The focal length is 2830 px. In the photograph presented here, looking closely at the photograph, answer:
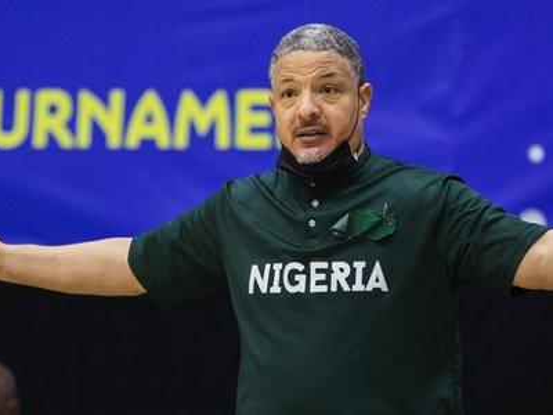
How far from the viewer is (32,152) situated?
9.70 meters

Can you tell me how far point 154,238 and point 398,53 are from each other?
2369 millimetres

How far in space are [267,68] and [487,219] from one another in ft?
10.6

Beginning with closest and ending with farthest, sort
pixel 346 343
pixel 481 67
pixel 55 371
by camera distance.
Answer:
pixel 346 343, pixel 481 67, pixel 55 371

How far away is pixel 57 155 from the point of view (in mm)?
9675

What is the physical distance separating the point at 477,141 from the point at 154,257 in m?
2.34

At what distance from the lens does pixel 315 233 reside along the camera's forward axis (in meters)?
6.46

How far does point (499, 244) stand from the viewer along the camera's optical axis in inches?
245

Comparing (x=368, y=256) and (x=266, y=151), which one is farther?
(x=266, y=151)

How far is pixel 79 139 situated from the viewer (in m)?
9.67

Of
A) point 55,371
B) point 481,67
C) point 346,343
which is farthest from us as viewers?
point 55,371

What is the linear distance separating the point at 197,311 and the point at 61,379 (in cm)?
58

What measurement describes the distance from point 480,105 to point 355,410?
3.19 metres

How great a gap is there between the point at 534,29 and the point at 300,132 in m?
2.74

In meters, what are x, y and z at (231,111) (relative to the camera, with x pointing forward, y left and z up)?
(9.48, 0.15, 0.32)

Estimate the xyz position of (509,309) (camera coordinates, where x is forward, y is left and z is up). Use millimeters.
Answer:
(10070, -830, -362)

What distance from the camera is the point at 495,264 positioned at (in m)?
6.23

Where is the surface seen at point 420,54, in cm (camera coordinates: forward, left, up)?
(923, -47, 50)

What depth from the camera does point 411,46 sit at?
924cm

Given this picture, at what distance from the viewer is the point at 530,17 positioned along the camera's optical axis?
920cm

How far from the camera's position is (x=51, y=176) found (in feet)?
31.6

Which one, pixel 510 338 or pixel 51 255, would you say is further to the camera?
pixel 510 338

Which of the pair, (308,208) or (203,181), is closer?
(308,208)
